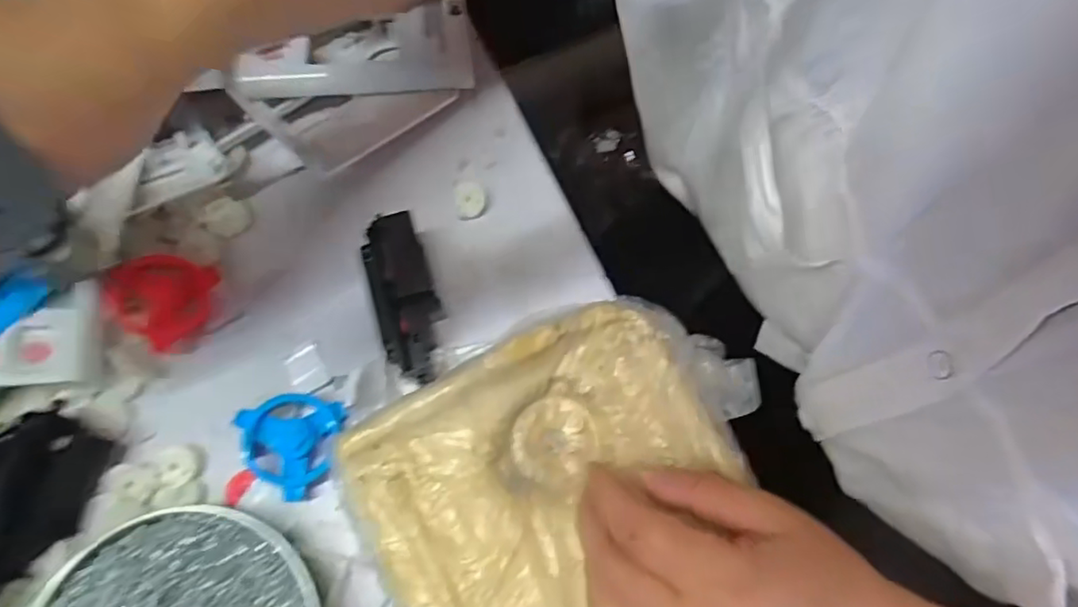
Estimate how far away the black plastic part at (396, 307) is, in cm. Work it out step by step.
Endpoints: (385, 214), (425, 384)
Real size: about 10.0 cm
Size in the image = sqrt((425 - 385)^2 + (384 - 214)^2) = 175 px
Focal length: about 620 px
Distance = focal length * real size / size in the image = 620 * 10.0 / 175 = 35.4 cm
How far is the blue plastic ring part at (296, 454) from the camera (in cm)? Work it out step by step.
Endpoints: (232, 420), (346, 420)
Real size: about 6.1 cm
Size in the image = 346 - 232 = 114 px
Distance = focal length * real size / size in the image = 620 * 6.1 / 114 = 33.2 cm
